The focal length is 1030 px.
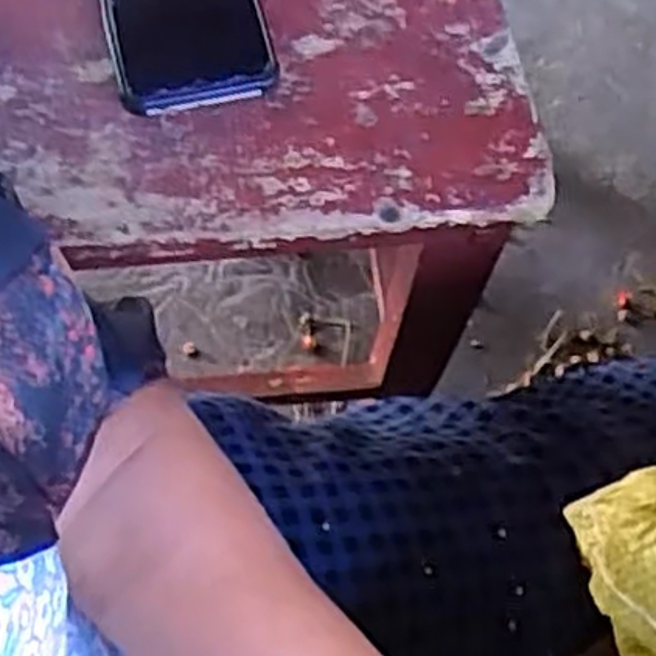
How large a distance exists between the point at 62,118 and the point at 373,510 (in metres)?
0.243

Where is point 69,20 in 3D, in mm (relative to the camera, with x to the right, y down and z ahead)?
(-132, -156, 517)

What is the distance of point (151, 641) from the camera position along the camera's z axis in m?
0.343

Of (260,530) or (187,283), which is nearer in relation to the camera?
(260,530)

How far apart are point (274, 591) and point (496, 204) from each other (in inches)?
9.55

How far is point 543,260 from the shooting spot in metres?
1.093

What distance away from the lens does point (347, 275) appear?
1.044 meters

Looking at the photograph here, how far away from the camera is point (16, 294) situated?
0.324 metres

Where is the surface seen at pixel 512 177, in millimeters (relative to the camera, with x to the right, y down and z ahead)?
(92, -75, 512)

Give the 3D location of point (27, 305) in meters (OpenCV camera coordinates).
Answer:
(-0.095, -0.007, 0.325)

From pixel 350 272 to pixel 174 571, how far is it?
28.53 inches

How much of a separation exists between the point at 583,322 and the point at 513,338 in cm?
7.3

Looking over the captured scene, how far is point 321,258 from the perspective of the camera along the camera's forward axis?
1041 mm

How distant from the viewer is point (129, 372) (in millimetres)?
366

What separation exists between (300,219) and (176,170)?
0.065m

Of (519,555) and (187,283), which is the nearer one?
(519,555)

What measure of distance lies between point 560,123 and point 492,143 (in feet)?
2.517

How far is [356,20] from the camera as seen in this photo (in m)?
0.545

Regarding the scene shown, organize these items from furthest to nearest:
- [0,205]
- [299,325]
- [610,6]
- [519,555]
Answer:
[610,6] > [299,325] > [519,555] > [0,205]

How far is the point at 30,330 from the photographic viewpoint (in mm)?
323

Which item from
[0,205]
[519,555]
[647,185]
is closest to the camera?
[0,205]

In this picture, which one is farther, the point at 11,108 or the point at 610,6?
the point at 610,6

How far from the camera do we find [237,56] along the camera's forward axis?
0.509 m
